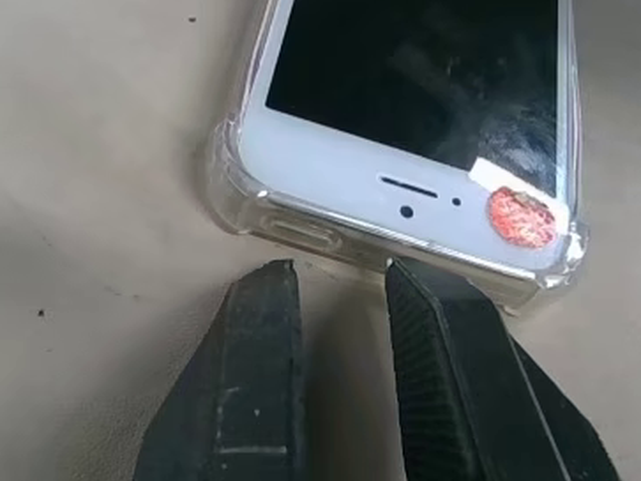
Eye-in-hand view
From the camera's viewpoint, the farther of the spot at pixel (564, 22) and the spot at pixel (159, 427) is the spot at pixel (564, 22).
The estimated distance from the spot at pixel (159, 427) to the white smartphone at (424, 6) is 89 millimetres.
Measured in 3D, the distance from the spot at pixel (256, 200) to the spot at pixel (419, 122) is 31 millimetres.
From the viewpoint of this photo, the spot at pixel (256, 200) is 98 millimetres away.
In camera coordinates, the spot at pixel (354, 18) has a depth of 118 millimetres.
